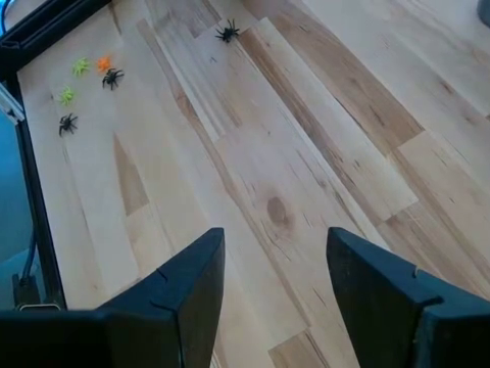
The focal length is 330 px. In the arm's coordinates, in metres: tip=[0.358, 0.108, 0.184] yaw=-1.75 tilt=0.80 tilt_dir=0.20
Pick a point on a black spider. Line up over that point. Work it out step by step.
Black spider: pixel (228, 34)
Where the gripper would land: (345, 284)
Error right in the image ≈ -0.112 m
Error up in the image ≈ 0.304 m
Image right, in the arm's axes = (cos(yaw), sin(yaw)) = (cos(-1.75), sin(-1.75)) = (-0.178, -0.984)
Image up, in the arm's axes = (-sin(yaw), cos(yaw)) = (0.984, -0.178)
Move = error right × image right + error up × image up = -0.112 × (-0.178, -0.984) + 0.304 × (0.984, -0.178) = (0.319, 0.056) m
Target = tip + move = (0.358, 0.108) + (0.319, 0.056) = (0.677, 0.164) m
Length of the move = √(0.319² + 0.056²) = 0.324 m
Lined up before moving (within 0.02 m)? 0.324 ≥ 0.02, so no
